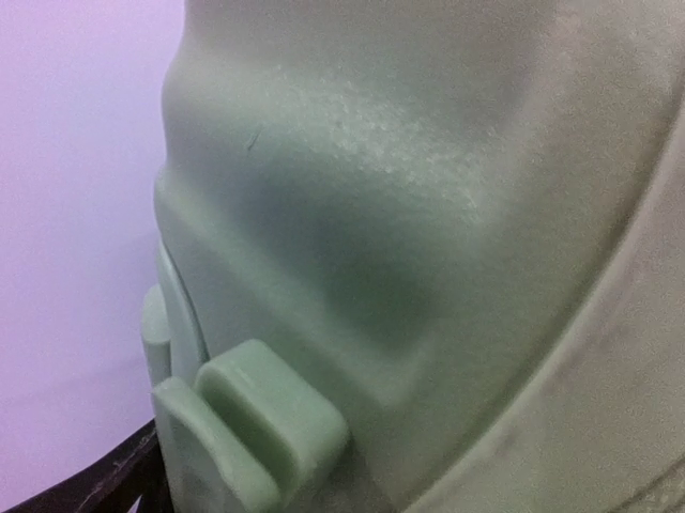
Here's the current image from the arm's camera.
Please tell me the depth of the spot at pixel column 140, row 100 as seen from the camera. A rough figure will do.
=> 22 cm
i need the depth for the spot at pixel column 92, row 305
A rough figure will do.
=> 24 cm
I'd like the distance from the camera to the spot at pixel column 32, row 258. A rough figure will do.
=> 21 cm
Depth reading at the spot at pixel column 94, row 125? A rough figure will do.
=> 21 cm
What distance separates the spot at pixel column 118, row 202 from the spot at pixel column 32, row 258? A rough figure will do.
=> 9 cm
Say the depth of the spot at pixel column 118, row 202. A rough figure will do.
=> 24 cm
